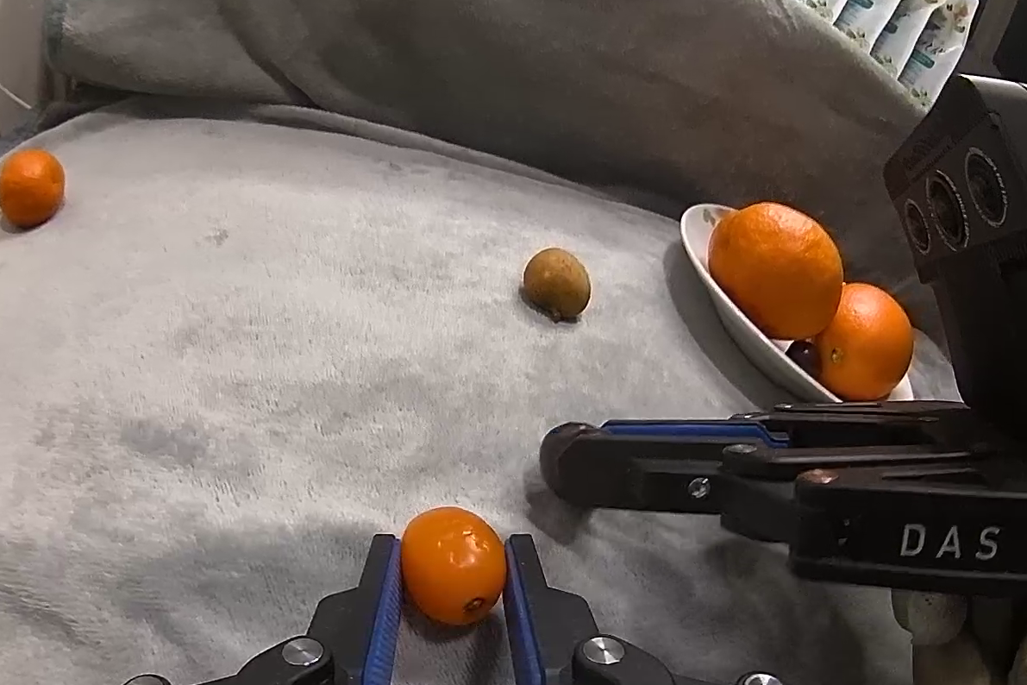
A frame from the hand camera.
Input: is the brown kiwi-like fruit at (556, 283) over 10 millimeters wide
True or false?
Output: True.
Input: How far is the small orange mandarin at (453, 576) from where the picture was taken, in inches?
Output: 4.2 inches.
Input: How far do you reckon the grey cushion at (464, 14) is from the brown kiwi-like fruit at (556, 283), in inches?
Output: 6.8 inches.
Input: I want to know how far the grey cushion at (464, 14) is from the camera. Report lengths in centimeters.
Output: 23.0 centimeters.
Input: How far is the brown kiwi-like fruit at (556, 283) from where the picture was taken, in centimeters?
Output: 20.6 centimeters.
